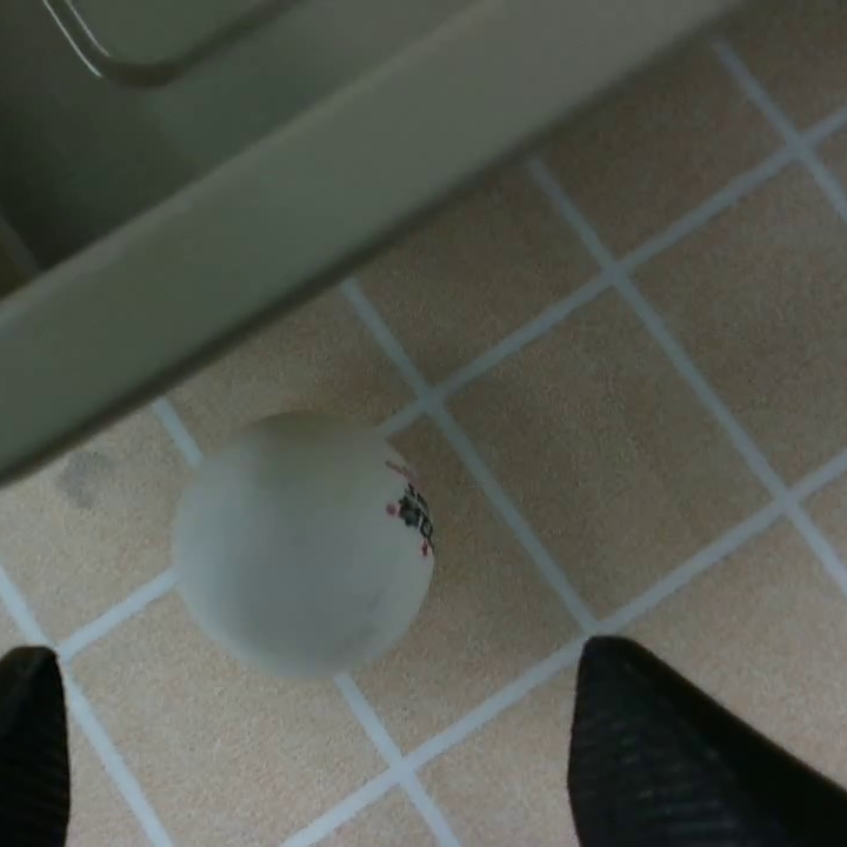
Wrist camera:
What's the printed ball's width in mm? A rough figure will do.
Roughly 38 mm
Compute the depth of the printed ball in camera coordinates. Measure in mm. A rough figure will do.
Roughly 146 mm
